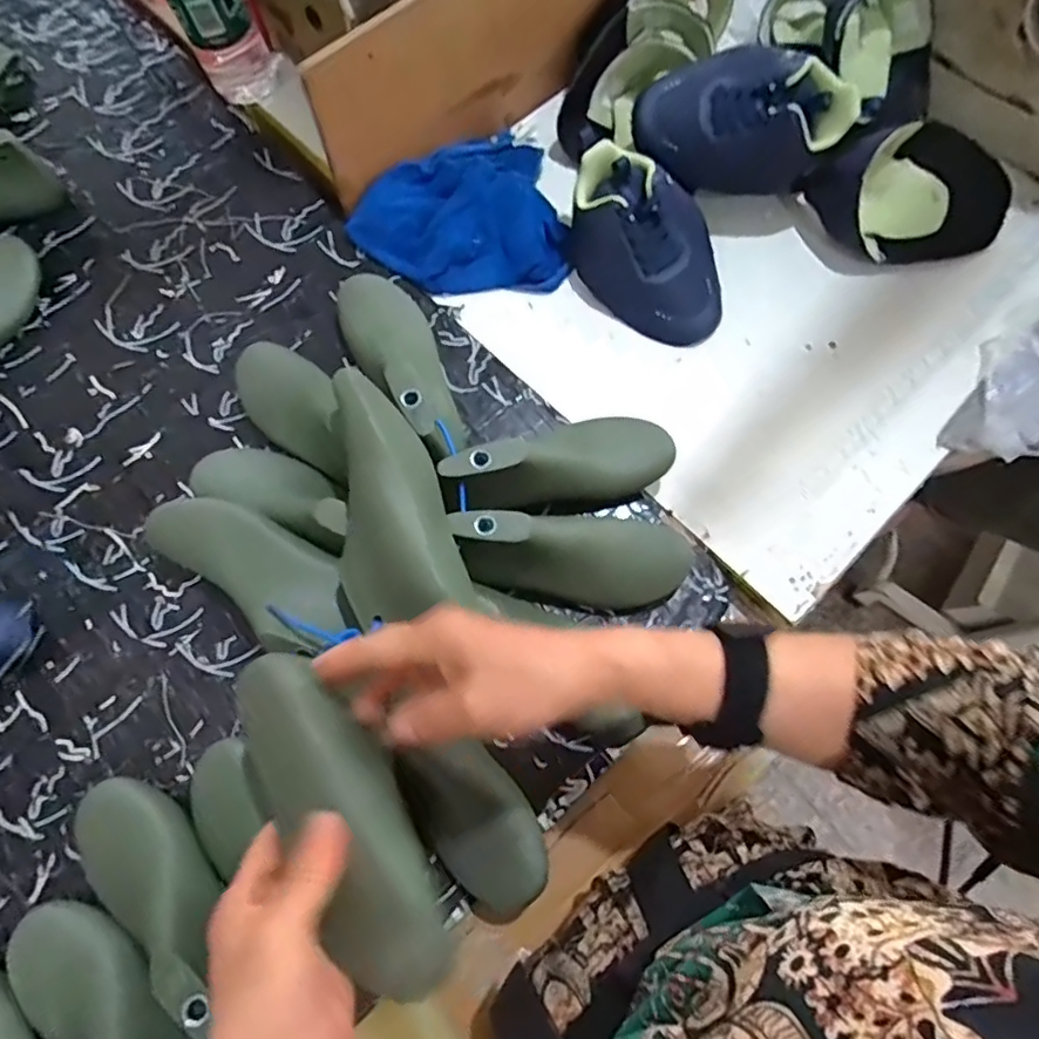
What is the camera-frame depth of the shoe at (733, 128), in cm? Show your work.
Edge pixels: (633, 113), (859, 113)
Physical size across the line of sight ≈ 20.5 cm
Size in pixels = 859 − 633 = 226 px
Focal length ≈ 660 px
Distance = focal length × physical size / size in pixels = 660 × 20.5 / 226 = 59.9 cm
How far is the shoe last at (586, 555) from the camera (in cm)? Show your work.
Edge pixels: (452, 533), (695, 553)
Physical size across the line of sight ≈ 17.9 cm
Size in pixels = √((695 − 452)² + (553 − 533)²) = 244 px
Distance = focal length × physical size / size in pixels = 660 × 17.9 / 244 = 48.4 cm
